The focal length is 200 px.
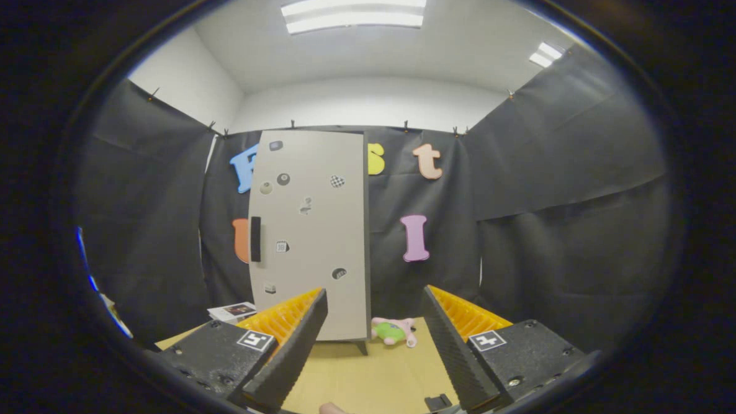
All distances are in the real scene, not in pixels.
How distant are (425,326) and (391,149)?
3.746 feet

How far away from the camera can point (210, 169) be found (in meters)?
1.05

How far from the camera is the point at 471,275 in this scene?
3.465 ft

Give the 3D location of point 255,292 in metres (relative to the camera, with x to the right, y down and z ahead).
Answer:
(-0.360, 0.302, 0.519)

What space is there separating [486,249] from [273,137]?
125.0 cm

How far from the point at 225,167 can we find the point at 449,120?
1761 mm

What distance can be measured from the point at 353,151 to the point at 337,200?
0.634 ft

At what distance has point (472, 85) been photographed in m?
1.63

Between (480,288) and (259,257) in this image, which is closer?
(259,257)

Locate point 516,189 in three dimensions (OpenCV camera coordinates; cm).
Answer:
(73.4, -11.1, 81.3)

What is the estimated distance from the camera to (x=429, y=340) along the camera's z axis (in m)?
0.61

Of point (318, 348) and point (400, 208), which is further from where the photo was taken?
point (400, 208)

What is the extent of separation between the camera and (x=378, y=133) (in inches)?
48.79

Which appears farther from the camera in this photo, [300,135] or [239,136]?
[239,136]

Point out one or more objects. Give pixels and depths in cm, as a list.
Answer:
- plush toy (394, 331): 62.7 cm
- cabinet (308, 234): 57.1 cm

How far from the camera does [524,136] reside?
71.2 cm

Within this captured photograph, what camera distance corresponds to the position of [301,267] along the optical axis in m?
0.55

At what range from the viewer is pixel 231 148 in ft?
3.74
